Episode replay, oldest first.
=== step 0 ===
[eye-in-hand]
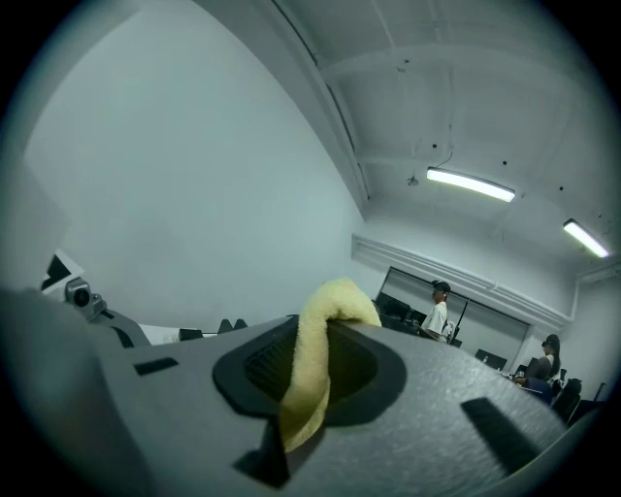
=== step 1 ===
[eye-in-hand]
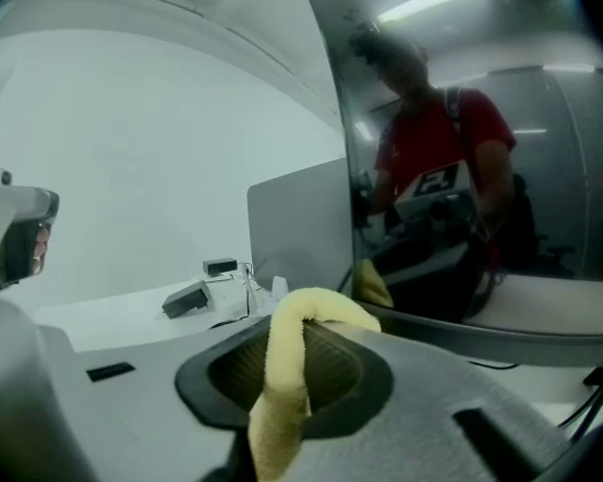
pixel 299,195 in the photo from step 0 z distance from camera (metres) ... 1.59
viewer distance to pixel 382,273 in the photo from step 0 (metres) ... 2.97
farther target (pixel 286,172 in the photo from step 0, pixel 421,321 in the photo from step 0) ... pixel 421,321 in the photo from step 0
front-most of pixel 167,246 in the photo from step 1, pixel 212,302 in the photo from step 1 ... pixel 212,302 in the photo from step 1
